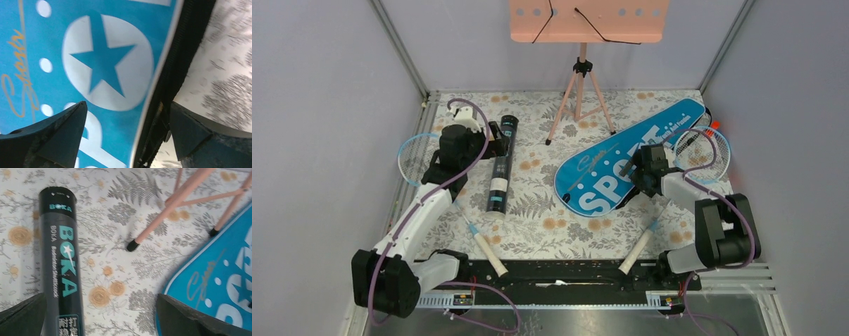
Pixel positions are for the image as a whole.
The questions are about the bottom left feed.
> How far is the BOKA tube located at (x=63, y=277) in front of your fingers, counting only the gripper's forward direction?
About 10.1 centimeters, forward only.
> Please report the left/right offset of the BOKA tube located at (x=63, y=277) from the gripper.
That's 5.9 centimeters left.
